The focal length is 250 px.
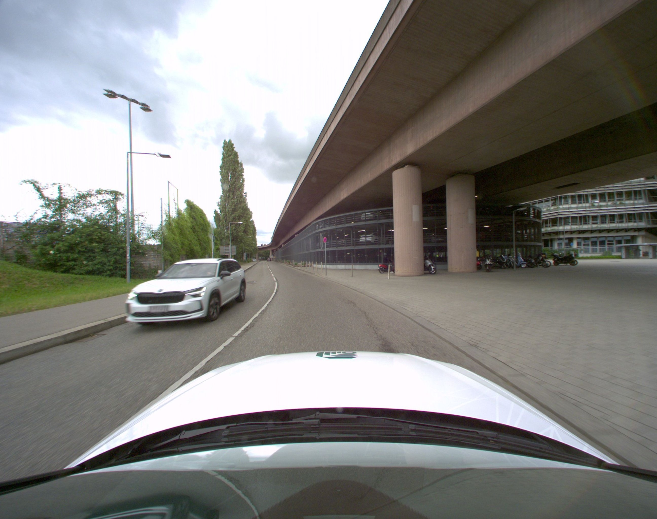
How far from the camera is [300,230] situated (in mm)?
56057

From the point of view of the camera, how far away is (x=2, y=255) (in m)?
13.6

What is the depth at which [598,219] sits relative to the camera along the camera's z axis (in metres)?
48.3

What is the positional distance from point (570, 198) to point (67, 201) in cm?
7317

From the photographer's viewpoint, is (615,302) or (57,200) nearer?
(615,302)

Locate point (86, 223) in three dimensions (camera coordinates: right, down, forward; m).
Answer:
(-15.23, -2.09, 15.20)

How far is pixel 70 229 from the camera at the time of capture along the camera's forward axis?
592 inches

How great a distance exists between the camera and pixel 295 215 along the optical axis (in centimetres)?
5034

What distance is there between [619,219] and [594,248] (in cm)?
1105

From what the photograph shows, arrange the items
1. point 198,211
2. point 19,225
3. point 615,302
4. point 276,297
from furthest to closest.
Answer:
point 198,211 > point 19,225 > point 276,297 > point 615,302

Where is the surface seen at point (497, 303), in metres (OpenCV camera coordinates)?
(4.46, 1.22, 6.69)

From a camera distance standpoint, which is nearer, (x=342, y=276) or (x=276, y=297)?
(x=276, y=297)

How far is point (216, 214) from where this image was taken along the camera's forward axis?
5765 centimetres

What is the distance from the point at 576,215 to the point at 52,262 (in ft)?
236

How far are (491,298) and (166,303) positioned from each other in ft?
29.6

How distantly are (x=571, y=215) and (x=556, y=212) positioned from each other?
2716 millimetres

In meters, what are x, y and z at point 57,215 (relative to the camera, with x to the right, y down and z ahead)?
(-16.58, -2.56, 14.79)

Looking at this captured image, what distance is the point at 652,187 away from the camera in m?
45.0

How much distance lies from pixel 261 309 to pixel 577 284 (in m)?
11.6

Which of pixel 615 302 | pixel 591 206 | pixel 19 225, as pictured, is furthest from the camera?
pixel 591 206

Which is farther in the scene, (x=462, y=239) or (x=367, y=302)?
(x=462, y=239)

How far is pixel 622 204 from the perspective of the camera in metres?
45.8

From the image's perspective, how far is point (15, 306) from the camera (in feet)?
25.0
